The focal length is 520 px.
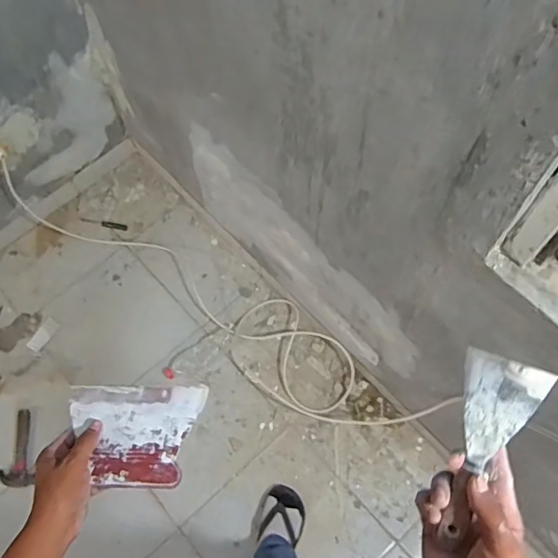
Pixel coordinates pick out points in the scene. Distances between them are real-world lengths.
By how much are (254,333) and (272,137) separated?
2.450 feet

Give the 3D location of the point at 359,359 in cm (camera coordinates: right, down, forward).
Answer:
(22.8, 22.7, 147.1)

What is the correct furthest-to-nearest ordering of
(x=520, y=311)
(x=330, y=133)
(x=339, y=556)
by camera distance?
(x=339, y=556)
(x=330, y=133)
(x=520, y=311)

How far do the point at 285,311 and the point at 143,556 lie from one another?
78.8 centimetres

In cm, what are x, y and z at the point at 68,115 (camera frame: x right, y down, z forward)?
(-64.5, -50.0, 159.4)

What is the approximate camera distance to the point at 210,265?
1.694m

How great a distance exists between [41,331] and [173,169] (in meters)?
0.660

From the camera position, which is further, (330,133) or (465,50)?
(330,133)

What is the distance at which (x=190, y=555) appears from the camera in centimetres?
130.7

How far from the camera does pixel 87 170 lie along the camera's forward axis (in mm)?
1798

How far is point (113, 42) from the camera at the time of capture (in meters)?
1.433

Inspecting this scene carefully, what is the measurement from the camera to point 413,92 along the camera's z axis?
2.085ft

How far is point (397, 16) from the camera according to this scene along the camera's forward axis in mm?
589

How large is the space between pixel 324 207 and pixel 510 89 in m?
0.505

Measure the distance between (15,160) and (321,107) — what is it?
1.144 m

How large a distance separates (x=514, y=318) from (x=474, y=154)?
10.88 inches

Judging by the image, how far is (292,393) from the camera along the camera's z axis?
151.9 cm

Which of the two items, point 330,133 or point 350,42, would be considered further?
point 330,133

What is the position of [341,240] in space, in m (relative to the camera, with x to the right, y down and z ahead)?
(0.124, -0.076, 1.056)

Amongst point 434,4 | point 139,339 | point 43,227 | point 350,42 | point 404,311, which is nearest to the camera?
point 434,4

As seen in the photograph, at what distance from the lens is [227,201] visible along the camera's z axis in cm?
144.6

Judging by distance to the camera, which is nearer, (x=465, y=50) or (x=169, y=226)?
(x=465, y=50)

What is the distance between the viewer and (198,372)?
1527mm
